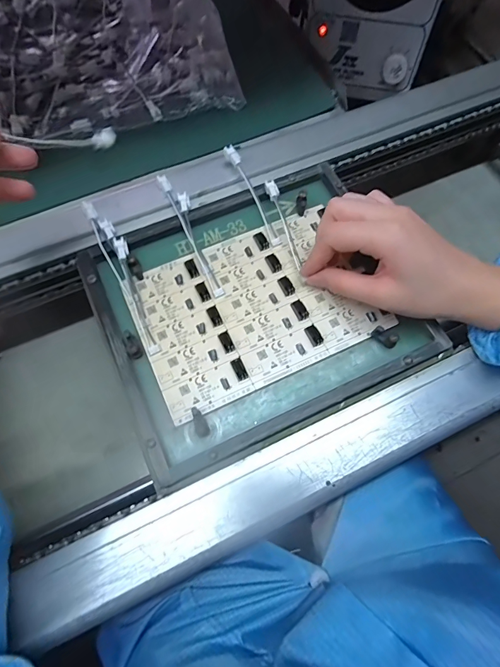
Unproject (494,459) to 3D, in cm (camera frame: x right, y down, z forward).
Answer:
(66.5, 34.2, 98.9)

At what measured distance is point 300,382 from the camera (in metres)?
0.280

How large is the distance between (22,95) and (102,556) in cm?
41.6

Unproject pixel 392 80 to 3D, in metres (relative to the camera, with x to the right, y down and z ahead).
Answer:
(0.167, -0.296, 0.426)

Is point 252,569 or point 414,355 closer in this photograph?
point 414,355

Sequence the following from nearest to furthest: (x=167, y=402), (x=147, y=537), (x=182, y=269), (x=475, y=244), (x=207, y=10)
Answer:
(x=147, y=537), (x=167, y=402), (x=182, y=269), (x=207, y=10), (x=475, y=244)

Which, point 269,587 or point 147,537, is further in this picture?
point 269,587

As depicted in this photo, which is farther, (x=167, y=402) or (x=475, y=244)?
(x=475, y=244)

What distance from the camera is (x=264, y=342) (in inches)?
11.46

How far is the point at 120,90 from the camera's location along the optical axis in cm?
36.6

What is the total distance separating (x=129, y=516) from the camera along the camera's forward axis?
0.815ft

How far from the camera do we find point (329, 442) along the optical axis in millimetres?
257

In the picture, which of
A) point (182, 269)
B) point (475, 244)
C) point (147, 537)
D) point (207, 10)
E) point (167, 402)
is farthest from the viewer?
point (475, 244)

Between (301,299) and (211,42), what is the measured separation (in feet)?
0.992

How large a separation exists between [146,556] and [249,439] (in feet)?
0.316

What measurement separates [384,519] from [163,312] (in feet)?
1.121

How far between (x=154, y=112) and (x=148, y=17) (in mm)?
112

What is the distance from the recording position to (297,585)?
0.395 metres

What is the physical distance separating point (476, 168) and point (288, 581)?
1.845 ft

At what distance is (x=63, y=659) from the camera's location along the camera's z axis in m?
0.487

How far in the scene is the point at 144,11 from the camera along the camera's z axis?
37.0 centimetres

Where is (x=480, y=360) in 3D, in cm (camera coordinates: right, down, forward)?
(17.5, 2.1, 27.8)

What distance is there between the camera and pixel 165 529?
23.6 centimetres
